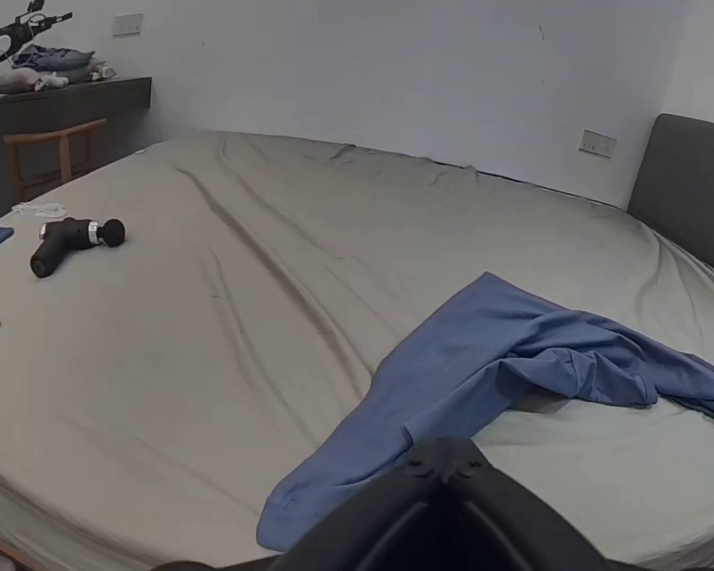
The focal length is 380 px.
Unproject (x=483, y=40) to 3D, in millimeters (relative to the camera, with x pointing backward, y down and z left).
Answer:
(-1224, -962, -442)

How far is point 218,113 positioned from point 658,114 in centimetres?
195.5

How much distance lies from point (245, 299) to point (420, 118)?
3.943 feet

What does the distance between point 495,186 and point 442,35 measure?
640mm

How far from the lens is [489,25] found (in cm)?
119.1

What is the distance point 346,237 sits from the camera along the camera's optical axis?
710mm

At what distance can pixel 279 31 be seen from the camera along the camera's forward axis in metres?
1.29

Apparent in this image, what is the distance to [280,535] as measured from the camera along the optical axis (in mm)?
222

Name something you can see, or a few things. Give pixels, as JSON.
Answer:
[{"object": "massage gun", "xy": [71, 244]}]

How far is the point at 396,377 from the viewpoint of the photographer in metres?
0.38

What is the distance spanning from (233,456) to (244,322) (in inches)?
7.45

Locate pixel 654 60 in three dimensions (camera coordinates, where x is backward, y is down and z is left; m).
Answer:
(-1.112, -1.020, -1.245)

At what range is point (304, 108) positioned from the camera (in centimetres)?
144.2

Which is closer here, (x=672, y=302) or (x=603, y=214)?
(x=672, y=302)

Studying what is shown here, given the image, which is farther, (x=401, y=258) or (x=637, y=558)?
(x=401, y=258)

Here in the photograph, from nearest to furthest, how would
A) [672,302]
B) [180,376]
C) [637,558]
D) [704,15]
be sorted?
[637,558] < [180,376] < [672,302] < [704,15]

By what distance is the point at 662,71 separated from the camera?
112.4 cm

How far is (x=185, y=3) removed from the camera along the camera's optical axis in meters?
1.25
